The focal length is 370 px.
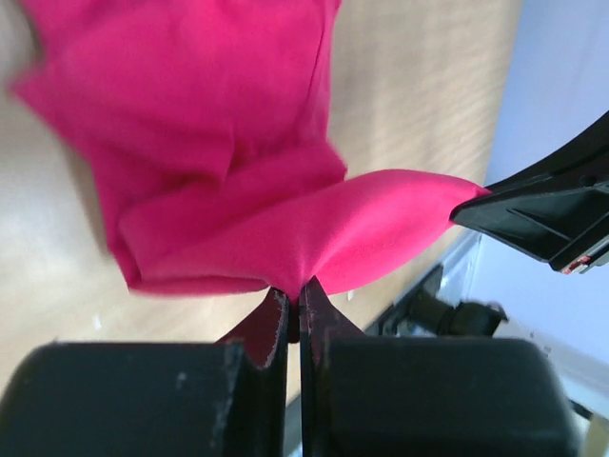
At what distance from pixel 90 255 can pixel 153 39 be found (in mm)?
132

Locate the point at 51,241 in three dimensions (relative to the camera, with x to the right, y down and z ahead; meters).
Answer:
(-0.144, 0.006, 0.210)

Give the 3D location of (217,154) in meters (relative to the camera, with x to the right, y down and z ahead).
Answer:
(-0.059, -0.051, 0.250)

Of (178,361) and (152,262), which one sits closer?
(178,361)

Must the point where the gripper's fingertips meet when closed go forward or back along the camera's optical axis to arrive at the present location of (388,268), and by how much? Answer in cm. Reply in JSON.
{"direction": "forward", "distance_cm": 6.4}

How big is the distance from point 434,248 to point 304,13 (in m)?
0.496

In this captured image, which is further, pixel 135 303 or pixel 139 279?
pixel 135 303

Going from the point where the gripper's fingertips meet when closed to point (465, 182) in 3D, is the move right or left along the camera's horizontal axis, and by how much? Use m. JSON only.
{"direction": "right", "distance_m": 0.111}

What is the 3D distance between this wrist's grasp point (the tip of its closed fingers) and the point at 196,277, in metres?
0.067

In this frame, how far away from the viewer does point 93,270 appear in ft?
0.767

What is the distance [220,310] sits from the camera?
32.7 cm

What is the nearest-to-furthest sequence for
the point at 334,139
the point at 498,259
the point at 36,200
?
the point at 36,200, the point at 334,139, the point at 498,259

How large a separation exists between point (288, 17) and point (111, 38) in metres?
0.128

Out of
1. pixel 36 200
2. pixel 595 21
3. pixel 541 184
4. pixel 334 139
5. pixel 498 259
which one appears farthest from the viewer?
pixel 498 259

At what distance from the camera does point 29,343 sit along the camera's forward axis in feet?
0.721

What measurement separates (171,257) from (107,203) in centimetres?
5.6

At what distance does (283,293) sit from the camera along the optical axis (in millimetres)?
115

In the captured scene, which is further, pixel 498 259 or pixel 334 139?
pixel 498 259

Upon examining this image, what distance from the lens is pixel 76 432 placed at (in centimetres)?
2.9

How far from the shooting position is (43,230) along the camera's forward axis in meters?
0.205

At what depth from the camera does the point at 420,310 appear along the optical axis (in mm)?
634

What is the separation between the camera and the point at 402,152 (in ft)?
1.531

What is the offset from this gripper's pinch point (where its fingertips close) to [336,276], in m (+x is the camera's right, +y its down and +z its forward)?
(0.018, 0.003, 0.024)

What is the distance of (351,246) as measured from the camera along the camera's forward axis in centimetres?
17.6

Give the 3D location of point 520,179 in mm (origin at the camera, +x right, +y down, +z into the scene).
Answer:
(145, -34, 249)

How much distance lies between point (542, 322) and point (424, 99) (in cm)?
64.1

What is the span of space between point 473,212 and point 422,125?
26.3cm
